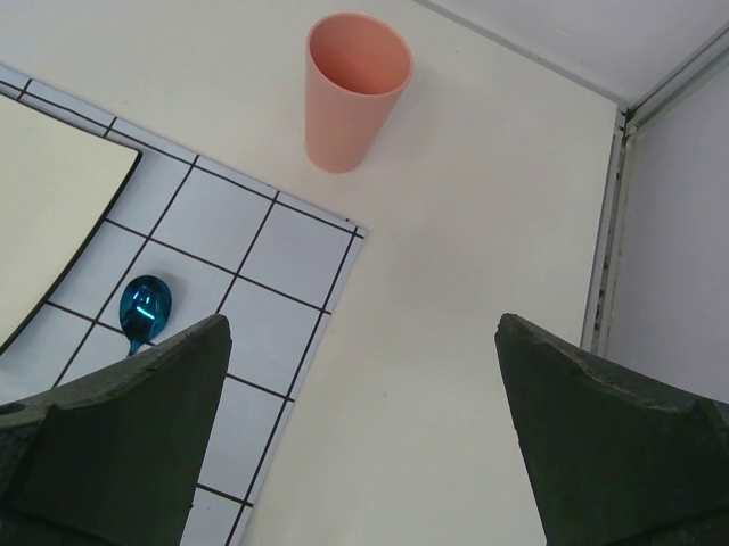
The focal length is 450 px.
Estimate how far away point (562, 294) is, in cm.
47.4
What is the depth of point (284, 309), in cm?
39.5
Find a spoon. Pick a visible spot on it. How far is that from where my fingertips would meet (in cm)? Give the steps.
Where the fingertips would meet: at (362, 323), depth: about 14.9 cm
Spoon: at (145, 306), depth: about 34.4 cm
Ahead = object depth - fingertip depth = 34.4 - 14.9 = 19.5 cm
Right of the fingertips: about -17.1 cm
Down from the fingertips: about 0.9 cm
Distance = sqrt(ahead^2 + right^2 + down^2) = sqrt(19.5^2 + (-17.1)^2 + 0.9^2) = 26.0 cm
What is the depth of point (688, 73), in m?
0.563
